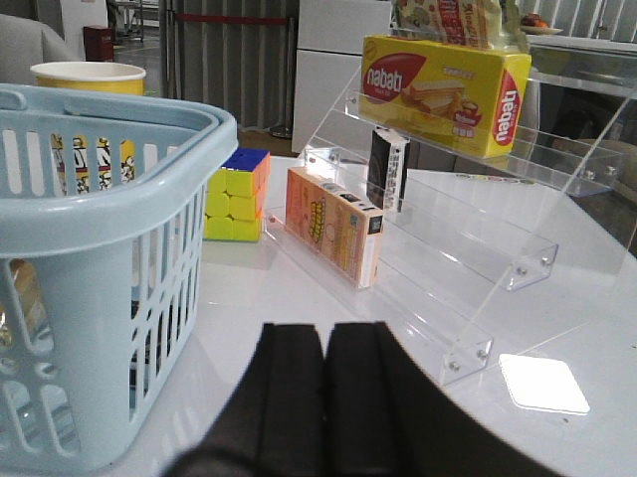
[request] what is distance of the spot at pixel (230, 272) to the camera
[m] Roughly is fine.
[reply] approximately 0.52 meters
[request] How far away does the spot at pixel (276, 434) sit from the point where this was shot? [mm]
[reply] approximately 76 millimeters
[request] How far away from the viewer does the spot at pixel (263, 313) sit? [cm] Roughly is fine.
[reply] approximately 45 centimeters
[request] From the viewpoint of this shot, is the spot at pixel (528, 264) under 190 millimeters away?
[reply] no
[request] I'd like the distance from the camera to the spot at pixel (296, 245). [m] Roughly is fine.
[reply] approximately 0.58 meters
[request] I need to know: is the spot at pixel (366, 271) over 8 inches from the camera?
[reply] yes
